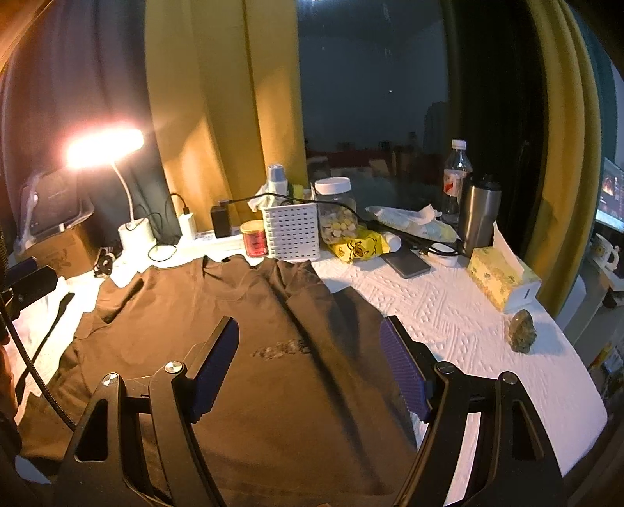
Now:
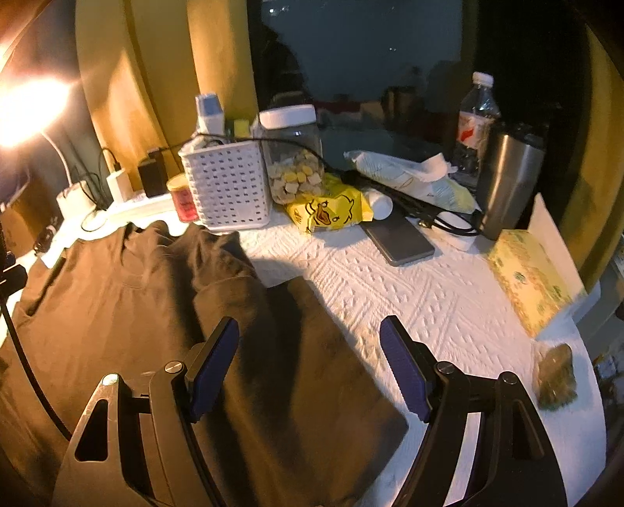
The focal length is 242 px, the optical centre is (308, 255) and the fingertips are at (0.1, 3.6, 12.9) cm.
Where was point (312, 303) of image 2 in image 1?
[360, 299]
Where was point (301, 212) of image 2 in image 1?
[344, 249]
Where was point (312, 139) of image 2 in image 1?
[349, 200]
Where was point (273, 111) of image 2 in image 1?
[324, 182]
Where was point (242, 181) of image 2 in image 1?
[305, 228]
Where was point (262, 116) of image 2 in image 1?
[317, 185]
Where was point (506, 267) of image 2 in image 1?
[479, 272]
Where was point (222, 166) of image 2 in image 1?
[293, 218]
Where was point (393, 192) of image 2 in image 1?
[401, 233]
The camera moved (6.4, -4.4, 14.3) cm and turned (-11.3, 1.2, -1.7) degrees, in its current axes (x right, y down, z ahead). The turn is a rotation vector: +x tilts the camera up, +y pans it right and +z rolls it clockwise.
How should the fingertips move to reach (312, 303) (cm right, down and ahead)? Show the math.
Match in image 1: (360, 299)
Lens distortion: small
Corrected for the turn = (360, 299) rotated by (11.3, -1.2, 1.7) degrees = (353, 252)
Disparity in y = 252 - 303 = -51 px
Pixels from centre = 252 - 255 = -3 px
Depth = (focal length × move down - pixels from centre × move ahead) / disparity = (242 × (-4.4) - (-3) × 14.3) / (-51) = (-1064.8 - (-42.9)) / (-51) = -1021.9 / (-51) = 20.0 cm
Right of the camera = (x - centre x) × depth / focal length = (312 - 308) × 20.0 / 242 = 0.3 cm
Down from the camera = (y - centre y) × depth / focal length = (303 - 255) × 20.0 / 242 = 4.0 cm
From the fingertips = (right, down, depth) - fingertips = (0.3, 4.0, 20.0) - (0.1, 3.6, 12.9) = (0.2, 0.4, 7.1) cm
Between the fingers? no
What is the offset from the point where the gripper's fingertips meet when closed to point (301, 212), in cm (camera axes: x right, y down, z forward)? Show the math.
Match in image 1: (344, 249)
Lens distortion: small
Corrected for the turn = (344, 249) rotated by (11.3, -1.2, 1.7) degrees = (341, 202)
Disparity in x = 341 - 301 = 40 px
Pixels from centre = 341 - 308 = 33 px
Depth = (focal length × move right - pixels from centre × move ahead) / disparity = (242 × 6.4 - 33 × 14.3) / 40 = (1548.8 - 471.9) / 40 = 1076.9 / 40 = 26.9 cm
Right of the camera = (x - centre x) × depth / focal length = (301 - 308) × 26.9 / 242 = -0.8 cm
Down from the camera = (y - centre y) × depth / focal length = (212 - 255) × 26.9 / 242 = -4.8 cm
From the fingertips = (right, down, depth) - fingertips = (-0.8, -4.8, 26.9) - (0.1, 3.6, 12.9) = (-0.9, -8.4, 14.0) cm
Between the fingers? no
